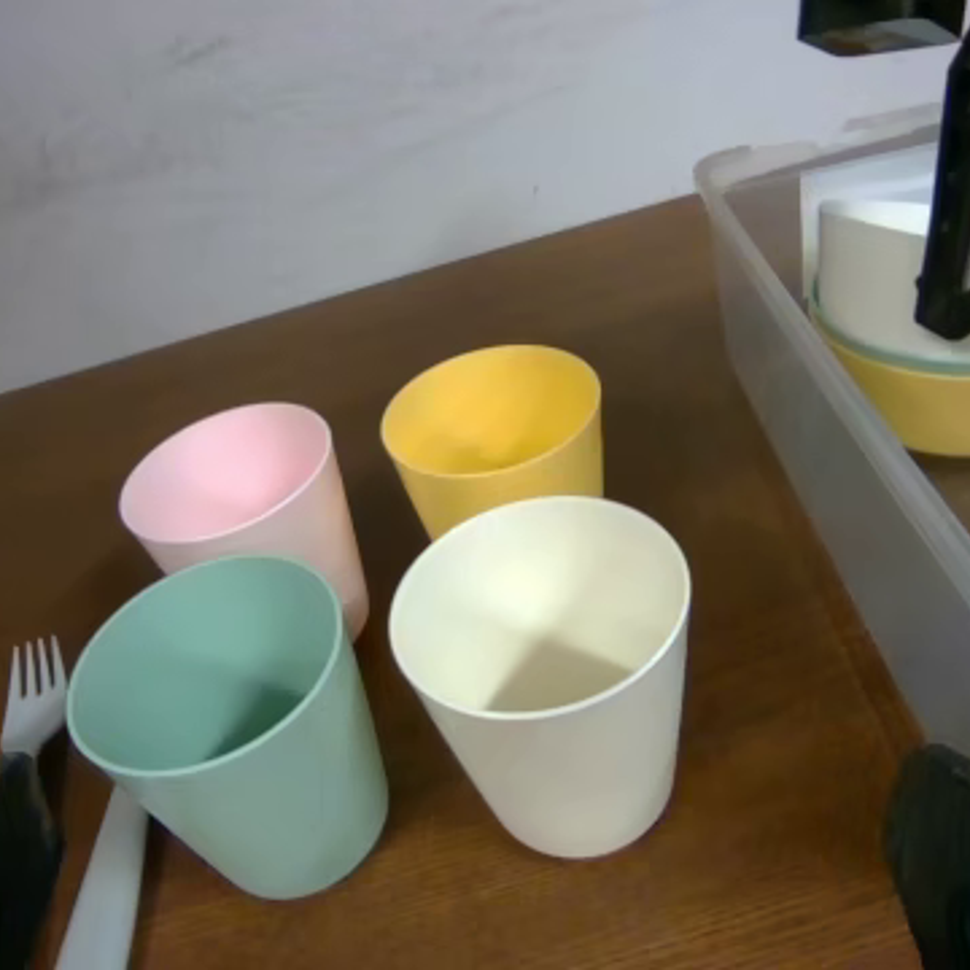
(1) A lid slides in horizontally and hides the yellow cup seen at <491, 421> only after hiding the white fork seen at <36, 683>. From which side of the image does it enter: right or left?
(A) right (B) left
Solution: B
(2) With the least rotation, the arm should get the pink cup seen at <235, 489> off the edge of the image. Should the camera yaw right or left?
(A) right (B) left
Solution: A
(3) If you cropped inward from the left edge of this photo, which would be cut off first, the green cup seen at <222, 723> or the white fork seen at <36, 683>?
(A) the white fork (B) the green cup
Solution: A
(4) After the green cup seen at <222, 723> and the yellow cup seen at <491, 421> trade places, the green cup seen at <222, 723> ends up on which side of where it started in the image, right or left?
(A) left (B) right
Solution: B
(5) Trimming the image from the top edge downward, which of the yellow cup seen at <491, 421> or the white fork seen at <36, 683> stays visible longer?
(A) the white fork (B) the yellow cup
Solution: A
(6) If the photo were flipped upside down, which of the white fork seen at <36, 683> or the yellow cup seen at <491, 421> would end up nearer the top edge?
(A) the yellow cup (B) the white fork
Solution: B
